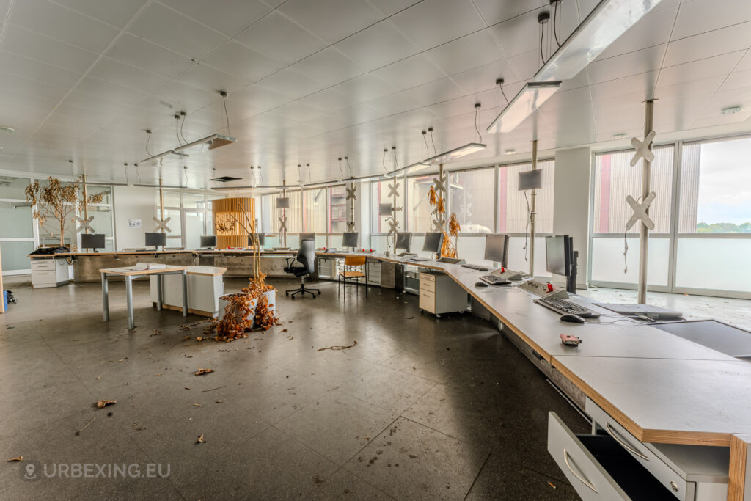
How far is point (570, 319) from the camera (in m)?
1.807
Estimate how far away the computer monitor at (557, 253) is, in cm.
282.0
